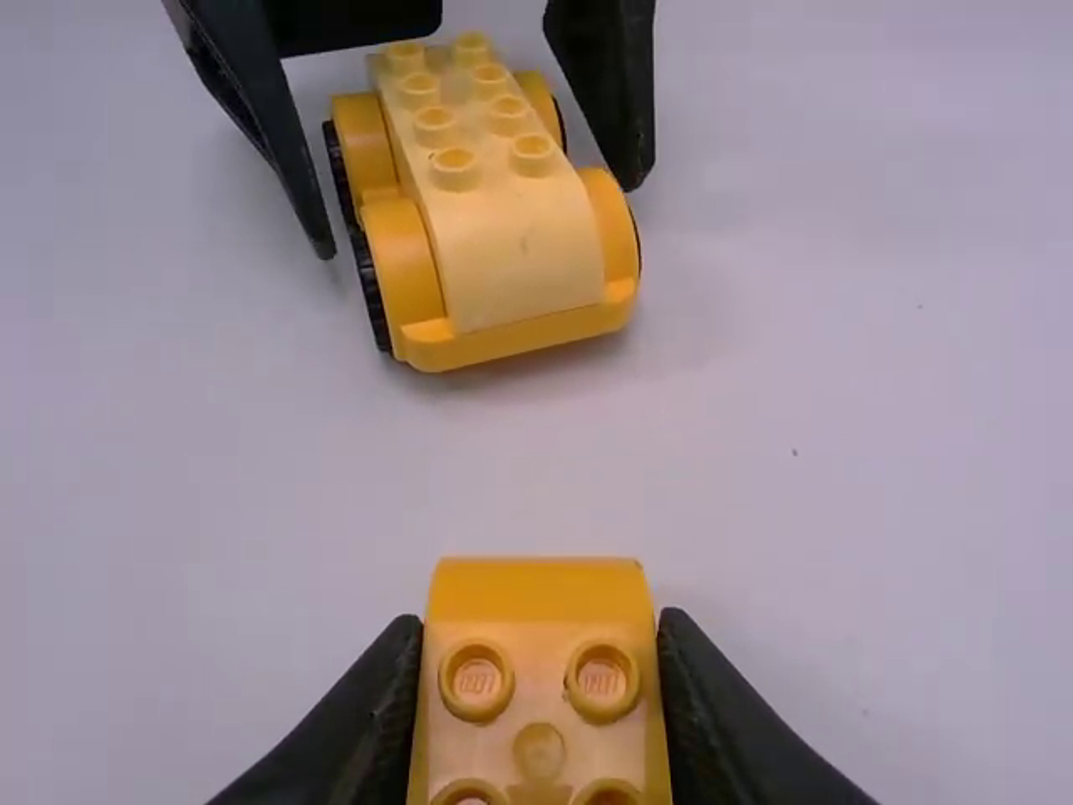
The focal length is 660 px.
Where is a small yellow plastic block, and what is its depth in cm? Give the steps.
Pixel: (539, 705)
Opposite edges: (421, 681), (658, 681)
Size in the image = 658 - 421 = 237 px
Real size ~ 3.0 cm
Distance = focal length * real size / size in the image = 660 * 3.0 / 237 = 8.4 cm
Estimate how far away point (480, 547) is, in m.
0.126
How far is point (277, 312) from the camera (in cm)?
16.4
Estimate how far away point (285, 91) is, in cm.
13.9
